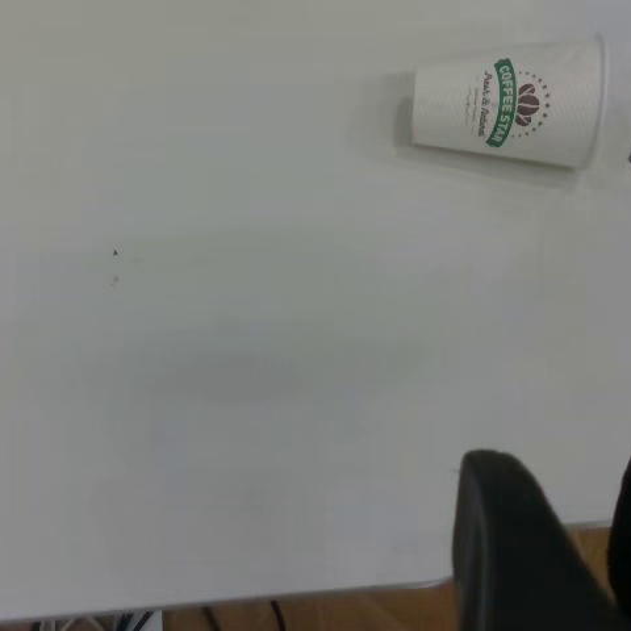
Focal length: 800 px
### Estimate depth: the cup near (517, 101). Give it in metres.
That's 0.524 m.

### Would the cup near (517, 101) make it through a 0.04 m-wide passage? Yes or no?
no

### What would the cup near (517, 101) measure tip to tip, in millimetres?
Roughly 119 mm at its longest.

